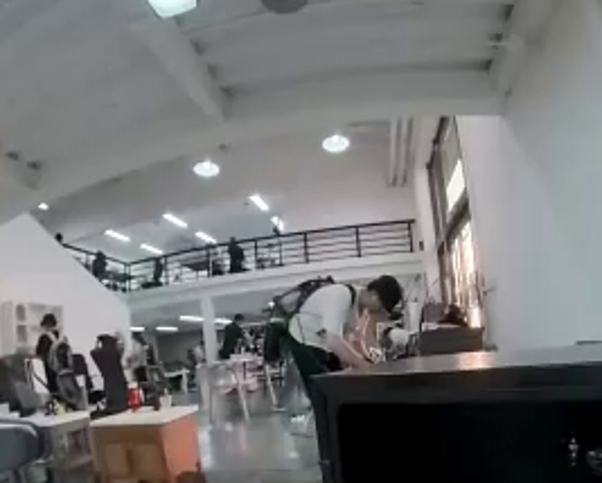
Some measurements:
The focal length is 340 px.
Q: How much distance separates the camera from the point at (485, 86)?
A: 247cm
Q: Which is further off, the point at (337, 91) or the point at (420, 380)?
A: the point at (337, 91)
Q: The point at (149, 423): less than 80cm from camera?
A: no
Q: What's the z-distance of the point at (111, 472) from the camera?
A: 191cm
Q: What is the Euclidean distance between the point at (149, 423) and the point at (107, 479)?
A: 64cm
Q: How far from the camera would you say the point at (107, 479) is?
A: 191cm
Q: What's the camera depth reading for the point at (528, 341)?
A: 204cm
Q: What is the direct line distance between the point at (485, 86) and the point at (528, 341)?
A: 200cm
